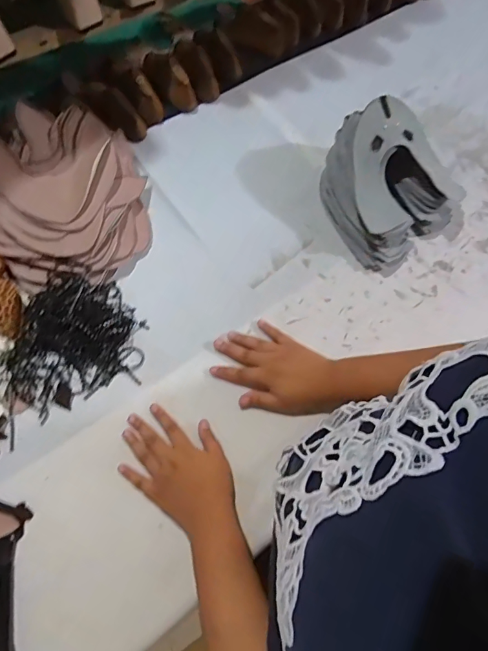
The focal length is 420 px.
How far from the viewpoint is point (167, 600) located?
0.457 m

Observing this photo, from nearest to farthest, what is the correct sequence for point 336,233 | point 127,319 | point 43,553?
point 43,553
point 127,319
point 336,233

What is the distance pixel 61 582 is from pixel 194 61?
0.734 meters

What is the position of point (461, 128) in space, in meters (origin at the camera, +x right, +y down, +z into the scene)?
(0.359, -0.327, 0.714)

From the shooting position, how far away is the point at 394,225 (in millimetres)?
563

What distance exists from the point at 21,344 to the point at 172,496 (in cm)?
27.6

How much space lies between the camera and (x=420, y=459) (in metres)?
0.220

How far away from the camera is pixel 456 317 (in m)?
0.574

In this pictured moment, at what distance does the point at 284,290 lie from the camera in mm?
577

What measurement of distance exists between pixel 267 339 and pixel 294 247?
0.146 m

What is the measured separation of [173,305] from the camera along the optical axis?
1.863 ft

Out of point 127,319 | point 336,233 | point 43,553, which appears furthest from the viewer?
point 336,233

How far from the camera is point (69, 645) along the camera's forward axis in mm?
418

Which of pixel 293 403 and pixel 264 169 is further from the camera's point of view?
pixel 264 169

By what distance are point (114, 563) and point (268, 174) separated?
558mm

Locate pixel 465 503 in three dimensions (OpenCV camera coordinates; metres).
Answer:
(0.098, 0.079, 0.191)

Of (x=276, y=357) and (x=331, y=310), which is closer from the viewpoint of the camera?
(x=276, y=357)

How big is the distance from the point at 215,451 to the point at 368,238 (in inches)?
13.53

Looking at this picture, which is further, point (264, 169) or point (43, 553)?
point (264, 169)

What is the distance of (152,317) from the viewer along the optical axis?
0.557 meters

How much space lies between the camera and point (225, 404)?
516 millimetres

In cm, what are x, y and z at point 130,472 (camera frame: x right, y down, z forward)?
(-12.9, 16.7, 47.6)

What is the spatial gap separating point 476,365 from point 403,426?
2.13 inches
